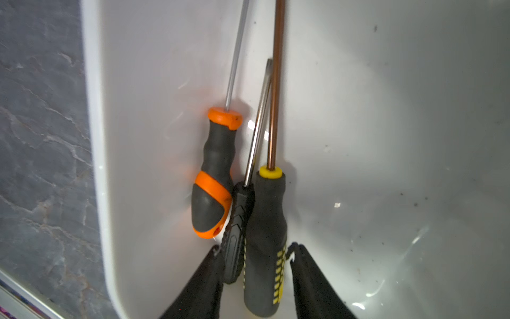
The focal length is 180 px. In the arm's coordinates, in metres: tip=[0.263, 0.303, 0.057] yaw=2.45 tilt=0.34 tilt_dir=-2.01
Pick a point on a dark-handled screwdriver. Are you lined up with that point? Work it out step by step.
Dark-handled screwdriver: at (243, 196)
Where the gripper would land: (258, 246)
Error right in the image: about -0.011 m
Error up in the image: about 0.024 m
Image right, in the arm's axes = (cos(yaw), sin(yaw)) = (cos(2.45), sin(2.45)) = (-0.770, 0.638)
Image up, in the arm's axes = (-sin(yaw), cos(yaw)) = (-0.638, -0.770)
Move = error right * image right + error up * image up = -0.011 * (-0.770, 0.638) + 0.024 * (-0.638, -0.770) = (-0.007, -0.025) m
Target = tip + move = (0.263, 0.303) + (-0.007, -0.025) = (0.256, 0.278) m
Length of the move = sqrt((-0.007)^2 + (-0.025)^2) = 0.026 m
Lined up (within 0.02 m)? 0.026 >= 0.02, so no
